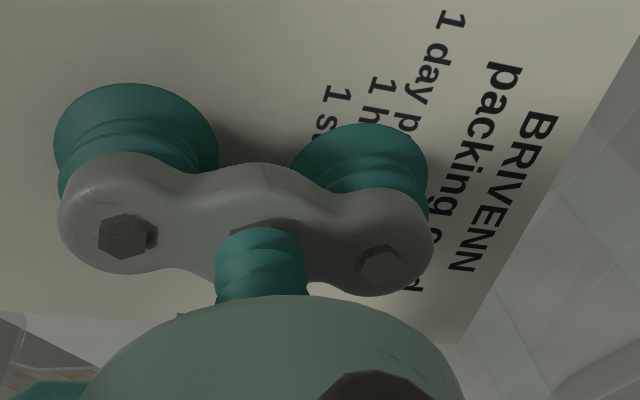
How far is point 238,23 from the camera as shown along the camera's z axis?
11.2 cm

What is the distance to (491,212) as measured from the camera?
0.149 meters

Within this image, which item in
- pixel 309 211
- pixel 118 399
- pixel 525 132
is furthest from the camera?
pixel 525 132

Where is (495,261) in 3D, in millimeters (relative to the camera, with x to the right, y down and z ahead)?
(46, 16, 160)

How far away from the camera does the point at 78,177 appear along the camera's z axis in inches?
4.09

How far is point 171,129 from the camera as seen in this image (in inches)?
4.70

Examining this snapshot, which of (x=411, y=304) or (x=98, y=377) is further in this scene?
(x=411, y=304)

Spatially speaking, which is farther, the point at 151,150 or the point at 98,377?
the point at 151,150

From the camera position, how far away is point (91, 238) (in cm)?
10.7

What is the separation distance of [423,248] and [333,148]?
2.8cm

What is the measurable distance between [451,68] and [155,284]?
0.281 feet

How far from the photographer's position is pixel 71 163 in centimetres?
11.0

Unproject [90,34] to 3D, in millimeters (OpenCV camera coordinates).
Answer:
(-41, -30, 110)

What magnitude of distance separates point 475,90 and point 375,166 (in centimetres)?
2.7

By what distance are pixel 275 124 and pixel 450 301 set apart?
2.94 inches

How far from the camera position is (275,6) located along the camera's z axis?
11.1 cm

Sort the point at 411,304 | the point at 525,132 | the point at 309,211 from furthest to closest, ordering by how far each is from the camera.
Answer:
the point at 411,304
the point at 525,132
the point at 309,211

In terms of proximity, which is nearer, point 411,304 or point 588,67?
point 588,67

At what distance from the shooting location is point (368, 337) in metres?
0.067

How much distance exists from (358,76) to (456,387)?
6.8 centimetres

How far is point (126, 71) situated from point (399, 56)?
0.173 ft

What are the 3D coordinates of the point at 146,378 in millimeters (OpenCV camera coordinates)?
(-18, 18, 63)

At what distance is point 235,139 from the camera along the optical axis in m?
0.127
